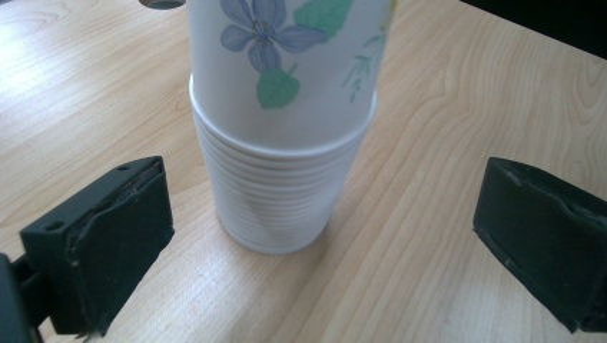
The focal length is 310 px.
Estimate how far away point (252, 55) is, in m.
0.08
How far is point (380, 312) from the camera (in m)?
0.17
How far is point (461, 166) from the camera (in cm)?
23.7
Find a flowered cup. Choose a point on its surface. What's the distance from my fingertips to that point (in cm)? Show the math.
Where the fingertips would meet: pixel (331, 177), depth ≈ 11.2 cm
Flowered cup: pixel (287, 53), depth ≈ 7.7 cm
Forward = object depth - fingertip depth = 7.7 - 11.2 = -3.5 cm
Right of the fingertips ≈ -1.4 cm
Down from the fingertips ≈ -3.1 cm
Distance = √(forward² + right² + down²) = √((-3.5)² + (-1.4)² + (-3.1)²) = 4.9 cm
